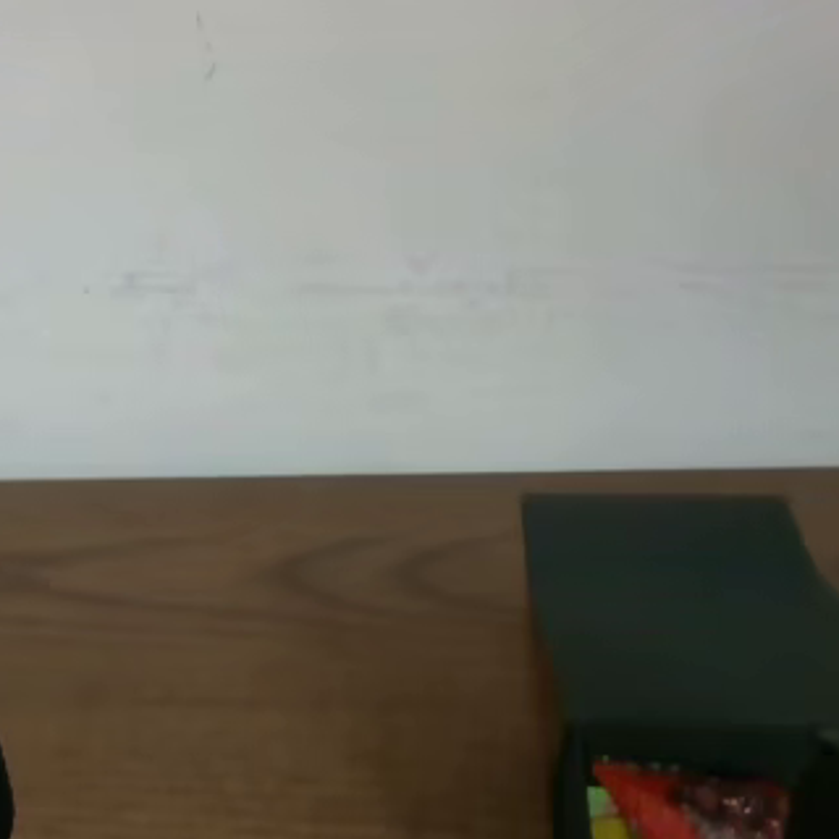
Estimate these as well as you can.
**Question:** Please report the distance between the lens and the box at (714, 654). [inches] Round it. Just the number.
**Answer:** 20

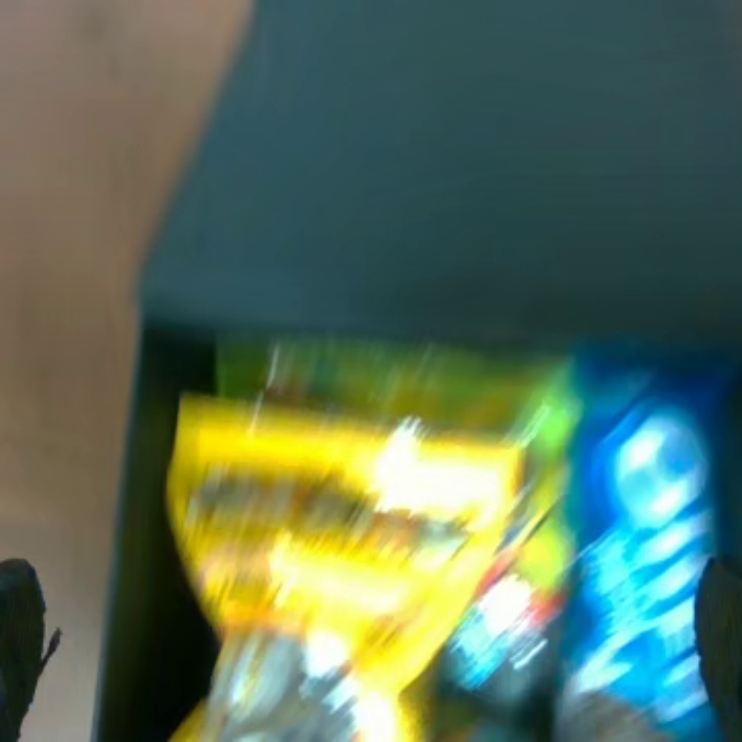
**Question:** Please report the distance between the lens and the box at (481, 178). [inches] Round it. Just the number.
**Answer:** 8

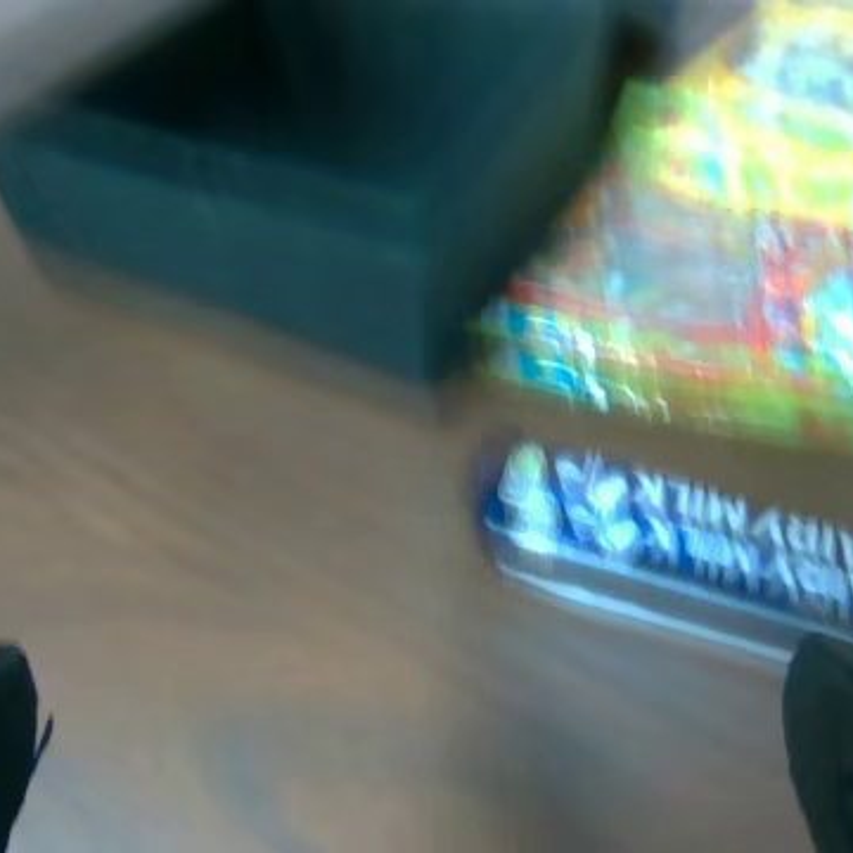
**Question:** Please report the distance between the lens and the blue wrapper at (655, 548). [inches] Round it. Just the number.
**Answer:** 9

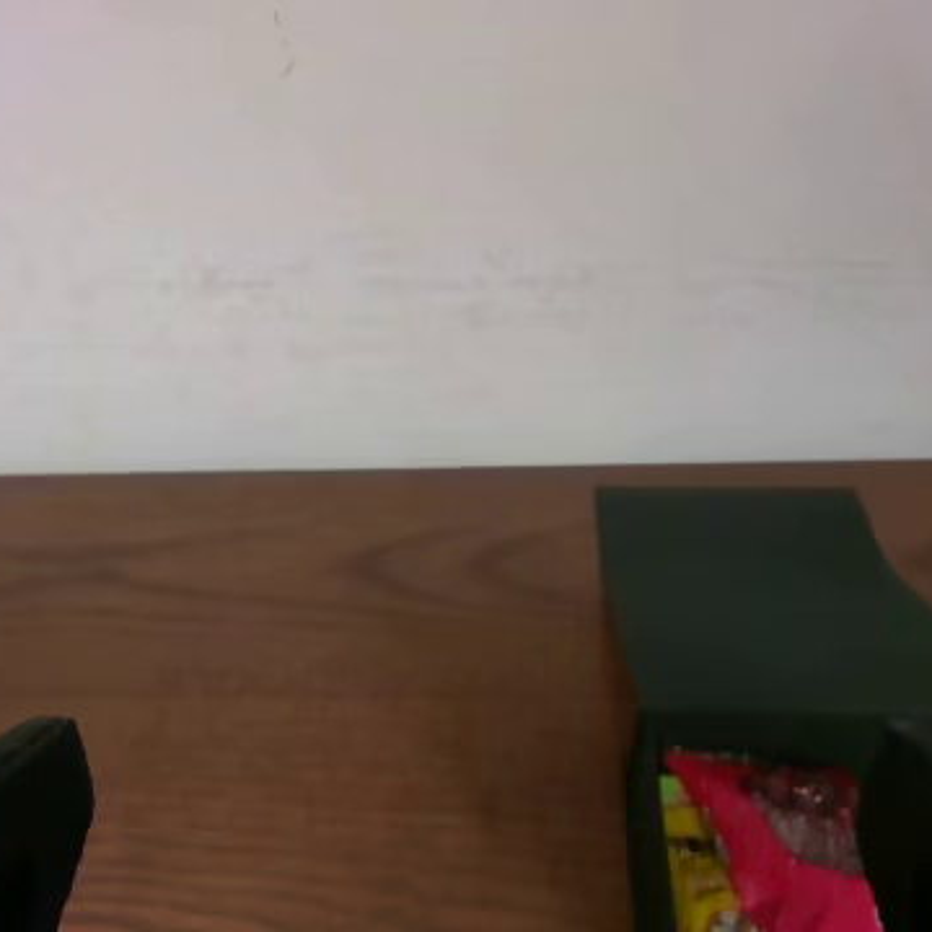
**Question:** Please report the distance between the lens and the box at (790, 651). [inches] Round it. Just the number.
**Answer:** 19

